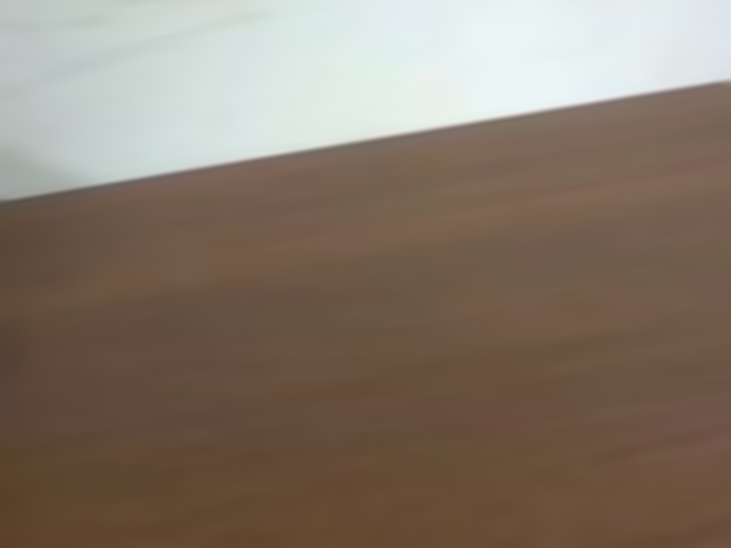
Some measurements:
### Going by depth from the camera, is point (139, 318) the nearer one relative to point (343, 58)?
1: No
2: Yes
2

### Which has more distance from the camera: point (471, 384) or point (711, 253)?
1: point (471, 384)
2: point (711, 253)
2

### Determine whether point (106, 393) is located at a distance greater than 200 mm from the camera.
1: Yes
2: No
1

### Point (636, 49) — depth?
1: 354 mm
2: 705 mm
2

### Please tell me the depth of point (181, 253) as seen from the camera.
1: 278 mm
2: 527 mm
2

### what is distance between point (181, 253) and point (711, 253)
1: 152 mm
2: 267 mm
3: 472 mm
2

